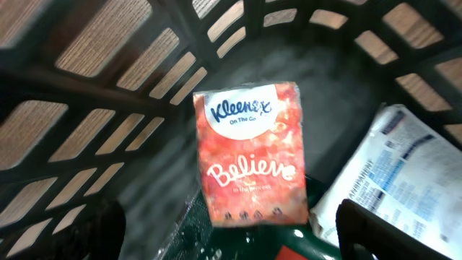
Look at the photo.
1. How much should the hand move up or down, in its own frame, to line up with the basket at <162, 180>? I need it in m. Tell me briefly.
Move 0.022 m down.
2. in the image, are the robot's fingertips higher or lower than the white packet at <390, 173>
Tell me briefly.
In the image, the robot's fingertips appear lower than the white packet at <390, 173>.
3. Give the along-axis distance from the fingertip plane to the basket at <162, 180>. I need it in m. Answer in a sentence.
The basket at <162, 180> lies ahead of the gripper tips, along the gripper axis, by 0.050 m.
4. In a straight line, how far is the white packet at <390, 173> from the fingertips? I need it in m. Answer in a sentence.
Measured from the fingertips, the white packet at <390, 173> is 0.097 m away.
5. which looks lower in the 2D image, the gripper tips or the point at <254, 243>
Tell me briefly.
The point at <254, 243> is lower in the 2D image.
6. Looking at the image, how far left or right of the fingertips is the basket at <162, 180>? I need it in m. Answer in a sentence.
Centering the tool tip on the basket at <162, 180> calls for a sideways translation of 0.044 m left.
